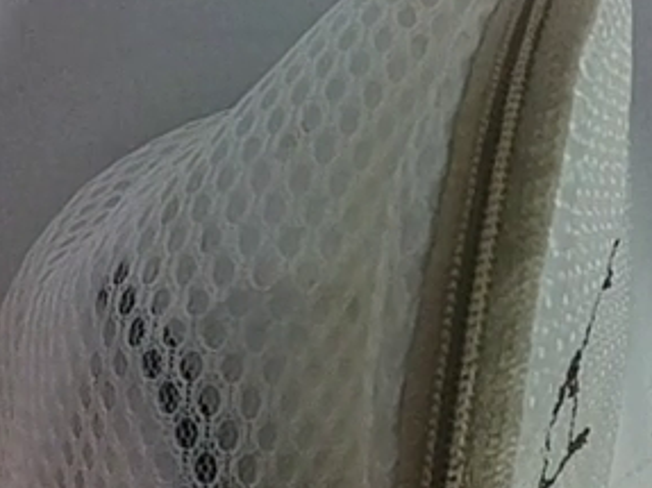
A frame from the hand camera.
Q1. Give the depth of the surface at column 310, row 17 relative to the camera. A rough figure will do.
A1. 19 cm

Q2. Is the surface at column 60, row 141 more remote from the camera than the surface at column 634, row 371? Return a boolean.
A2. false

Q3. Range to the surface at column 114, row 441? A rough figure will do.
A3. 12 cm

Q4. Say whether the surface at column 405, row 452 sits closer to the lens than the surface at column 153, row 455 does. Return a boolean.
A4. true

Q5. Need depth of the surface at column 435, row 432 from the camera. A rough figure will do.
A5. 7 cm

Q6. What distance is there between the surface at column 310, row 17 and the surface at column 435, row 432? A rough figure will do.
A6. 14 cm

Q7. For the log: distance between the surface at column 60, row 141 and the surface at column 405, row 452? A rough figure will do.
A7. 12 cm

